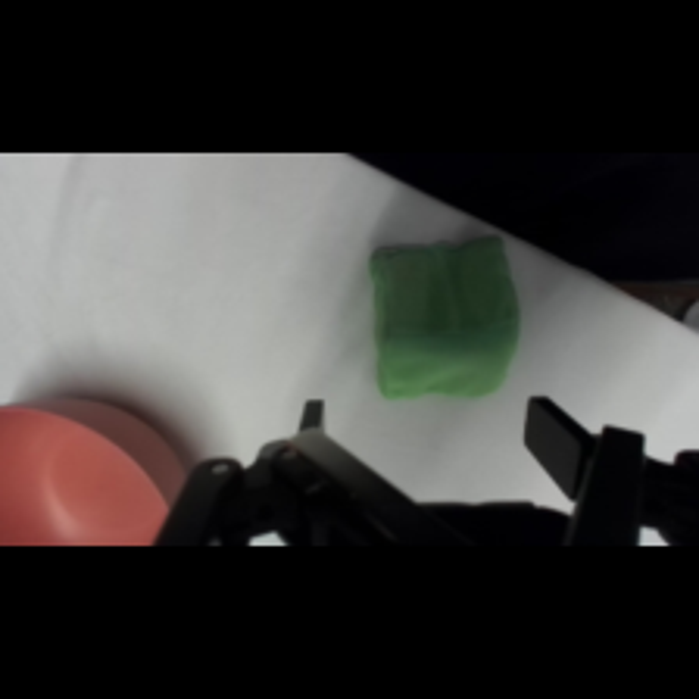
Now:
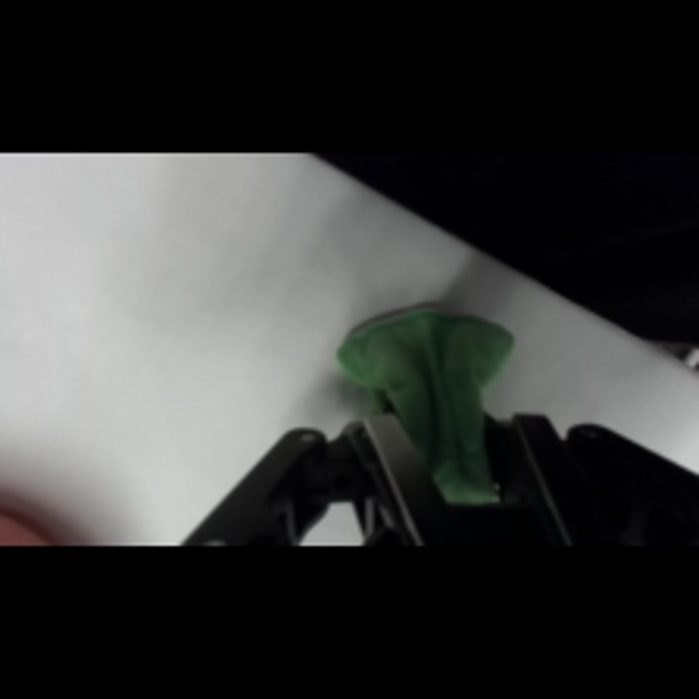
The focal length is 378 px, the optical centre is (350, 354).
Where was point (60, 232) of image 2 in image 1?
[155, 209]
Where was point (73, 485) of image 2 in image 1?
[170, 388]
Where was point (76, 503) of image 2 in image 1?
[173, 401]
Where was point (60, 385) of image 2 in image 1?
[159, 317]
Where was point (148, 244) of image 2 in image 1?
[215, 214]
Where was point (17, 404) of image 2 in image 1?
[130, 332]
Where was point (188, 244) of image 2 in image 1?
[242, 212]
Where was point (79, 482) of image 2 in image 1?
[174, 385]
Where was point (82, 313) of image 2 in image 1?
[172, 265]
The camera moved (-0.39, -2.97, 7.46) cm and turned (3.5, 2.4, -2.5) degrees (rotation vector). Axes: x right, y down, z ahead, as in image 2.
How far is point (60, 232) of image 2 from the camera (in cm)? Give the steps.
Match in image 1: (155, 209)
Lens distortion: small
With the camera's turn undone = (155, 209) rotated by (-3.5, -2.4, 2.5) degrees = (145, 223)
Parallax in x = 145 − 60 = 85 px
Pixels from centre = 145 − 350 = -205 px
Depth = (focal length × move right − pixels from centre × move ahead) / parallax = (378 × (-0.39) − (-205) × 7.46) / 85 = (-147.42 − (-1529.3)) / 85 = 1381.88 / 85 = 16.3 cm
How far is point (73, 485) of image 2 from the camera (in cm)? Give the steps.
Match in image 1: (170, 388)
Lens distortion: small
With the camera's turn undone = (170, 388) rotated by (-3.5, -2.4, 2.5) degrees = (147, 404)
Parallax in y = 404 − 485 = -81 px
Pixels from centre = 404 − 354 = 50 px
Depth = (focal length × move down − pixels from centre × move ahead) / parallax = (378 × (-2.97) − 50 × 7.46) / (-81) = (-1122.66 − 373) / (-81) = -1495.66 / (-81) = 18.5 cm
